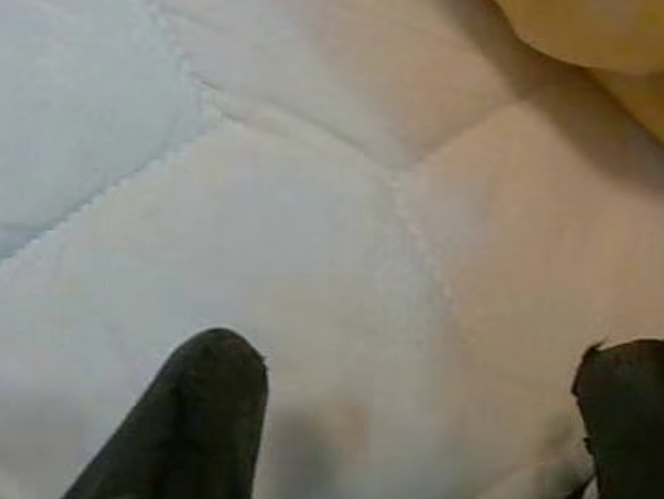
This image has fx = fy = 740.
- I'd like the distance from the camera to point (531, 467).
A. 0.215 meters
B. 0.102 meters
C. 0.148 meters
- C
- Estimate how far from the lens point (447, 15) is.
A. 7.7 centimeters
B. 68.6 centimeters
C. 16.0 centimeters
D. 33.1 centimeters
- C
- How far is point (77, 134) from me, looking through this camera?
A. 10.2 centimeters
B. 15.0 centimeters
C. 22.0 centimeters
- B
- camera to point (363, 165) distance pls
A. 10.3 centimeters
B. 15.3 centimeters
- B
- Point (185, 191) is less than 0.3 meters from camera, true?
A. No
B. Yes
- B
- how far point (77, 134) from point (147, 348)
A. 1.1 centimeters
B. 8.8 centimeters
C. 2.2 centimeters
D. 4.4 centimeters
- D
